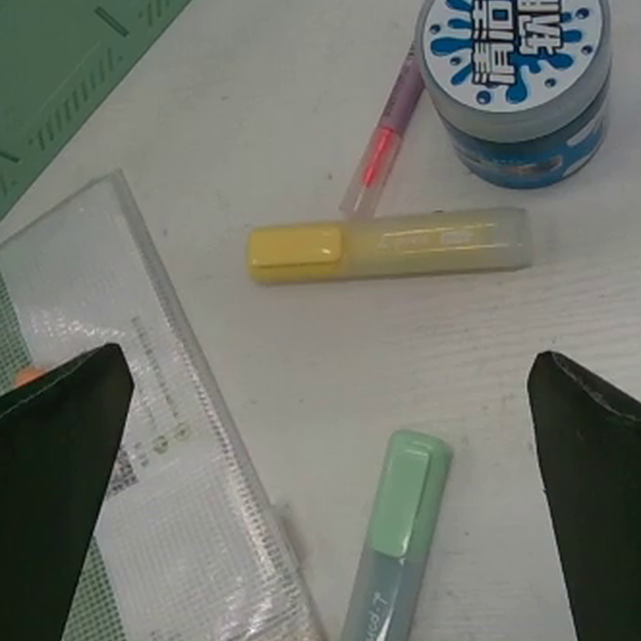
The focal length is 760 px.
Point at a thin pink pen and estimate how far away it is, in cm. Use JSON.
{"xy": [389, 138], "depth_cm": 31.7}
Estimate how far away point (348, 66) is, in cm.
33.7
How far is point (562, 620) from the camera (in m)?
0.27
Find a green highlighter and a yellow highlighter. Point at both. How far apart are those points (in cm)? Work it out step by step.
Green highlighter: pixel (389, 603), depth: about 28.0 cm
Yellow highlighter: pixel (389, 246), depth: about 30.1 cm
Offset in the image plane: about 13.4 cm
Depth offset = 30.1 - 28.0 = 2.1 cm
Total distance = sqrt(offset in the image plane^2 + depth offset^2) = sqrt(13.4^2 + 2.1^2) = 13.6 cm
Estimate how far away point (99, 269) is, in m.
0.35
